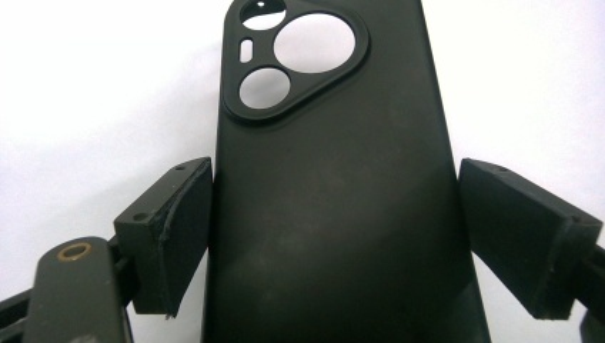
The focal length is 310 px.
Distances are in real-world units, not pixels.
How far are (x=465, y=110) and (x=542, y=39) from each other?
86 millimetres

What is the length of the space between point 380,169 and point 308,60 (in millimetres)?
108

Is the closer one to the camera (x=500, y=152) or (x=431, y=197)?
(x=431, y=197)

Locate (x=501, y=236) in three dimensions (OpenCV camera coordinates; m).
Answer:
(0.049, 0.016, 0.075)

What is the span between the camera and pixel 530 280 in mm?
67

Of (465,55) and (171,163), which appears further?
(465,55)

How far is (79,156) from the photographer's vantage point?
0.455 feet

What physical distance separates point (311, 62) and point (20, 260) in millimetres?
158

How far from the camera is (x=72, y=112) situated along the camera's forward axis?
0.484 ft

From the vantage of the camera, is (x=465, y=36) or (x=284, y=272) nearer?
(x=284, y=272)

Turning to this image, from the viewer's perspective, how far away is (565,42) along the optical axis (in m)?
0.195

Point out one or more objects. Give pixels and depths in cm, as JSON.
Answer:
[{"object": "black phone case", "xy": [336, 199], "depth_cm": 8.3}]

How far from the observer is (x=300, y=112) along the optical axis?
93mm

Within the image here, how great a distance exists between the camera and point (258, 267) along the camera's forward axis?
0.255 feet

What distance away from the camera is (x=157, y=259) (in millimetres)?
62

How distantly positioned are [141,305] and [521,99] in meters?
0.203

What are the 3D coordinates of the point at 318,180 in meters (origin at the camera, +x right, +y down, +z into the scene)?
(0.004, 0.002, 0.085)

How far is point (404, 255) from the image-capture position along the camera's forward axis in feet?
0.253
